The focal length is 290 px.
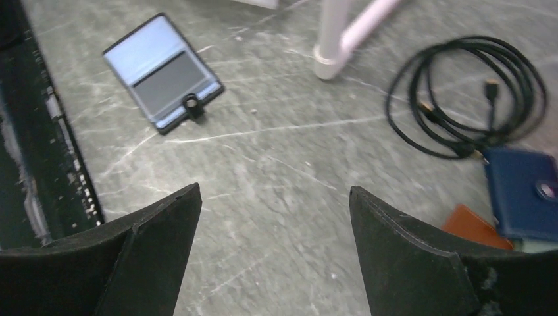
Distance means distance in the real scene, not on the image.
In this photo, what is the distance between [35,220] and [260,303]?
0.293 metres

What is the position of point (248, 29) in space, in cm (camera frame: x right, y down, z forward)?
(-5.0, -17.9, 40.2)

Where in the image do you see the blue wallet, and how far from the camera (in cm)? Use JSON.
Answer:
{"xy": [526, 191], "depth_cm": 30.9}

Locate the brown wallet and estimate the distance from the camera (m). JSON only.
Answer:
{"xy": [477, 226], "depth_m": 0.316}

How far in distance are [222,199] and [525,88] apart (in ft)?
1.346

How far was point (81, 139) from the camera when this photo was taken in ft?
1.222

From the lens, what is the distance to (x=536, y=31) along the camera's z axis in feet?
1.277

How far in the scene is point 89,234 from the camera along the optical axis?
8.4cm

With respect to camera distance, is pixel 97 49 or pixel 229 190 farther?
pixel 97 49

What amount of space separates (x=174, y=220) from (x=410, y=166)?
31.1 centimetres

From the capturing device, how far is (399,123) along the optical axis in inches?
14.35

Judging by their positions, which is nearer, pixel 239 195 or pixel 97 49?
pixel 239 195

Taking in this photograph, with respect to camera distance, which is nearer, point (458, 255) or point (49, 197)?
point (458, 255)

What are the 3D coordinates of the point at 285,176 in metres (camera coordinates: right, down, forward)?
(0.002, 0.024, 0.354)

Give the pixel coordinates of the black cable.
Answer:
(466, 93)

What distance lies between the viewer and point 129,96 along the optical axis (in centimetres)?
38.4

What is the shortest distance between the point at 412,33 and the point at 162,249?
1.372ft

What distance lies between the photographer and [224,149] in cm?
36.3

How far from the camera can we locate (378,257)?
0.103 metres

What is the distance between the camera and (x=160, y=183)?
356 millimetres
